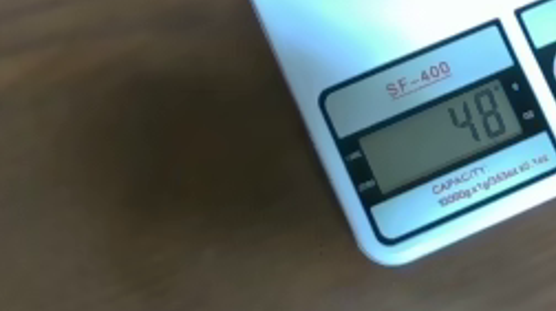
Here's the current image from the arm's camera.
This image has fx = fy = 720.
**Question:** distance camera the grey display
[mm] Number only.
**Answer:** 236

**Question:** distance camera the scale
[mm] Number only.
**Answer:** 240

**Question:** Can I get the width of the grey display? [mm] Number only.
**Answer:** 20

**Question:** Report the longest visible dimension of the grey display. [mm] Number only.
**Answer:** 51

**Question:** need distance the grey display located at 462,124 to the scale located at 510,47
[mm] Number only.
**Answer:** 31

